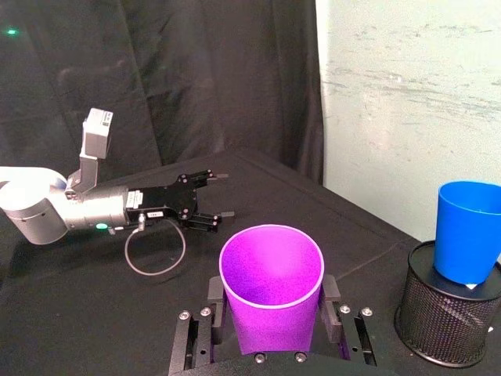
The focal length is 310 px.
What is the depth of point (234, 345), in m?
0.35
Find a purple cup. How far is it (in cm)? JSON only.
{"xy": [272, 294], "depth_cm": 18.2}
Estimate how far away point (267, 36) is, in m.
0.85
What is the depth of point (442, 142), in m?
0.68
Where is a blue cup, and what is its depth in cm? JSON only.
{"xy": [469, 230], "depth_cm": 25.3}
